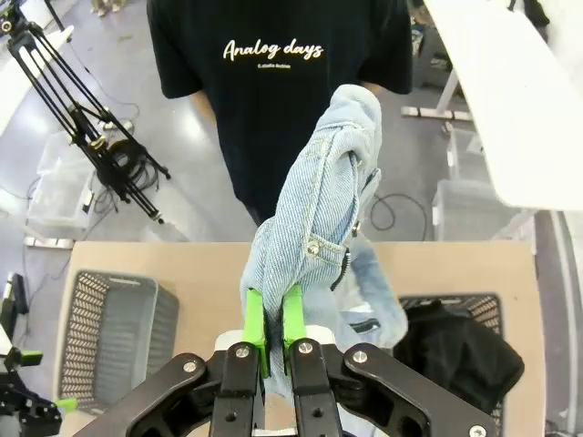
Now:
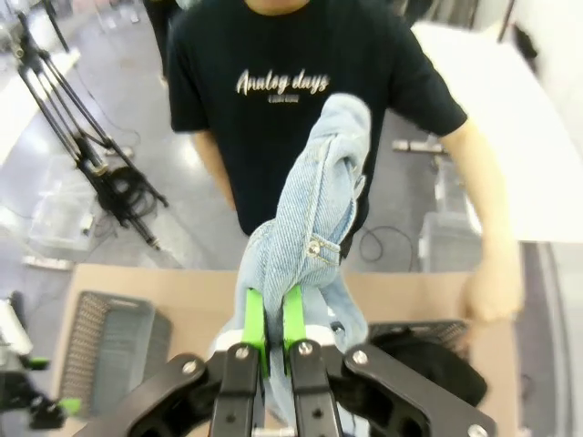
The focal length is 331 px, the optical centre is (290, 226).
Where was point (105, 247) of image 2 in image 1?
[106, 223]
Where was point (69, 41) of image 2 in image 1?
[64, 19]
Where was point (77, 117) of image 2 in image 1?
[73, 92]
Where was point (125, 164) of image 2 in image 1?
[124, 137]
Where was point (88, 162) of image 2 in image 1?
[85, 136]
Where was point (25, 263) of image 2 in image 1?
[25, 245]
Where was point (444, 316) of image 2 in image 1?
[467, 288]
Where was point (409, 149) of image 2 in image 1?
[419, 115]
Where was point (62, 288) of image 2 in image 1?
[63, 268]
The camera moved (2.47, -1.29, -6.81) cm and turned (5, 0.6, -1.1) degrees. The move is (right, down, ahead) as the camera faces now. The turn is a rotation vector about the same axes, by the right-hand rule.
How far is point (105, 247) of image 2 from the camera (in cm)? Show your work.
In image 1: (106, 223)
Lens distortion: too large to triangulate
Estimated depth ≈ 187.8 cm
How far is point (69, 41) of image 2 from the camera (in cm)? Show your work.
In image 1: (64, 19)
Lens distortion: too large to triangulate
Estimated depth ≈ 340.7 cm
